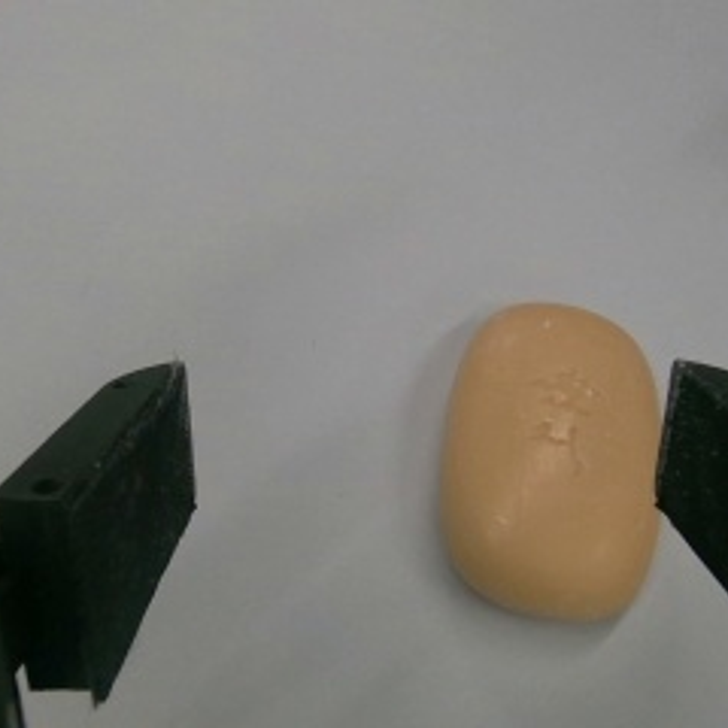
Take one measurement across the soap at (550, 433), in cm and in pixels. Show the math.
Physical span ≈ 8.7 cm
Edges: (545, 616), (555, 304)
Apparent span = √((555 - 545)² + (616 - 304)²) = 312 px
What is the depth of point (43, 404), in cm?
19.7
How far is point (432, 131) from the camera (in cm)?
26.9
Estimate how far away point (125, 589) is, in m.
0.076
